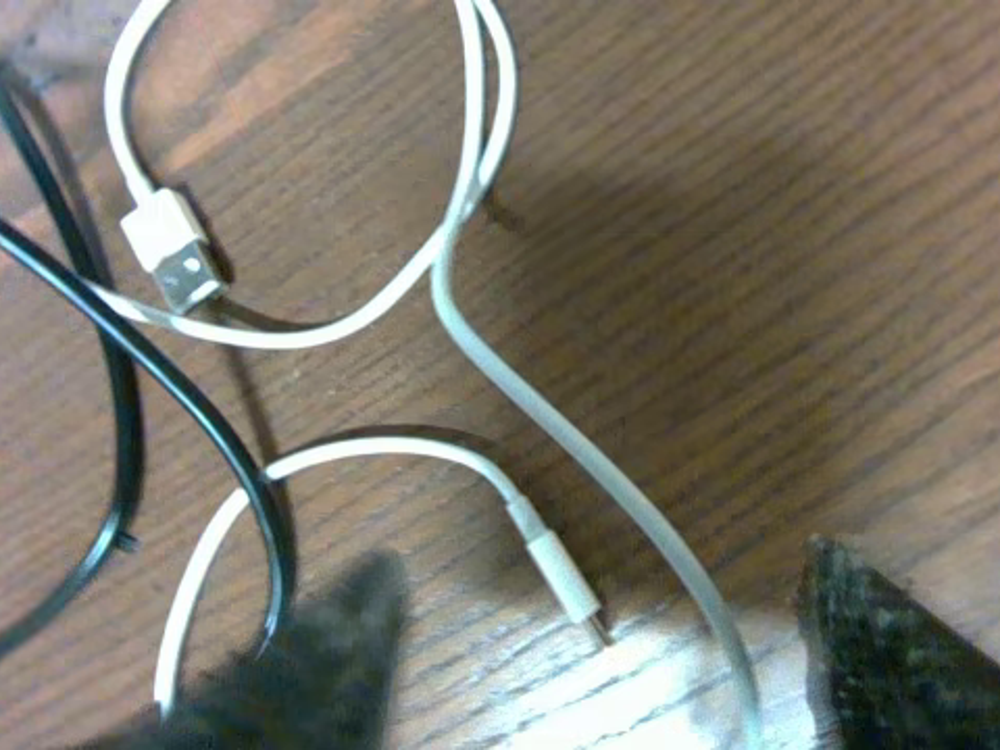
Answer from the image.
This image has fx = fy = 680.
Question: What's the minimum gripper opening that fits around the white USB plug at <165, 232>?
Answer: 0.6 in.

